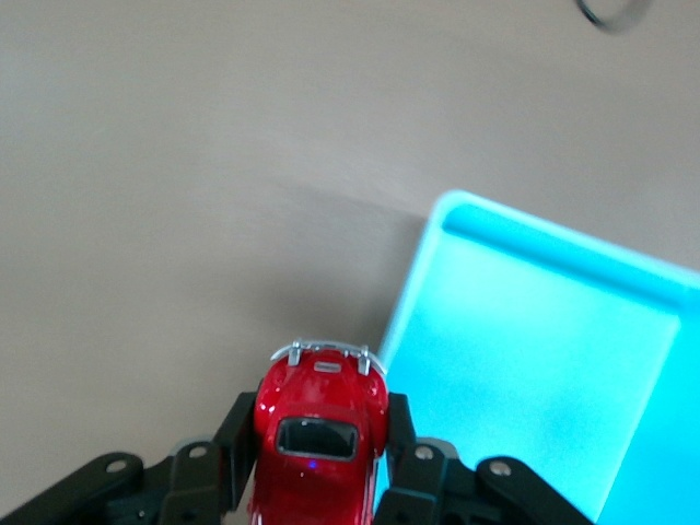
<question>how far away is the surface at (294, 84) from the camera in this shot
Answer in metres. Leave out the unit.</question>
<answer>0.340</answer>
<question>How long would a straight line from the surface at (649, 288) to the surface at (221, 311) be in metres? Leave out the unit.</question>
<answer>0.330</answer>
<question>Can you measure the surface at (300, 219) to the surface at (294, 84) in metres? Leave out the unit.</question>
<answer>0.108</answer>
<question>What's the distance from my viewpoint to the surface at (77, 361) in metres? Leave out the unit.</question>
<answer>0.356</answer>
<question>Say whether the surface at (650, 92) is located less than 0.8m from the camera that shot this. Reply YES or NO.</question>
<answer>YES</answer>
